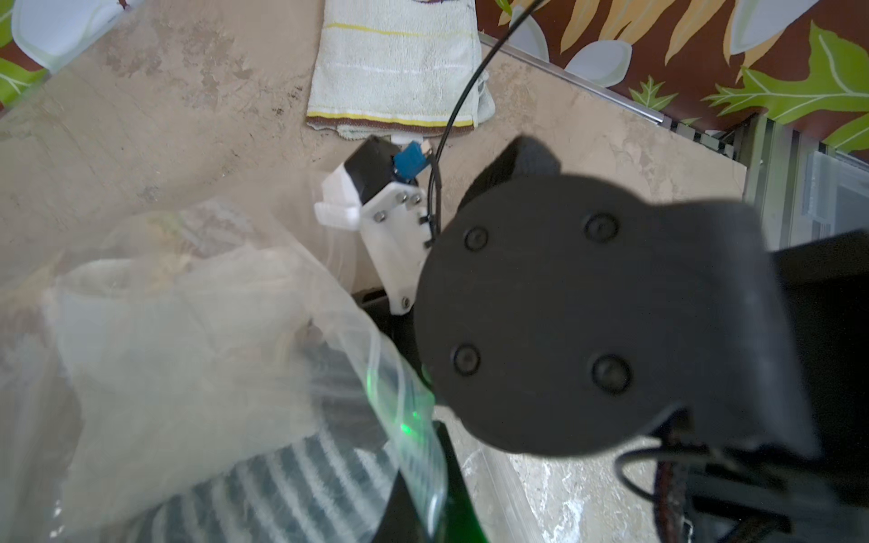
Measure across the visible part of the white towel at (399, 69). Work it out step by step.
Physical span: about 17.0 cm
Edge pixels: (314, 69), (475, 69)
Apparent span = 475 - 314 = 161 px
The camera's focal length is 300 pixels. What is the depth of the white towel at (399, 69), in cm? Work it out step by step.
Depth = focal length * physical span / apparent span = 300 * 17.0 / 161 = 31.7 cm
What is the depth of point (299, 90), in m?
0.337
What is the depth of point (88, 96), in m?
0.317
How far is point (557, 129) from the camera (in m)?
0.340
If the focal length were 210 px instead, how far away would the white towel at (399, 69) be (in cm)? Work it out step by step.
Depth = focal length * physical span / apparent span = 210 * 17.0 / 161 = 22.2 cm
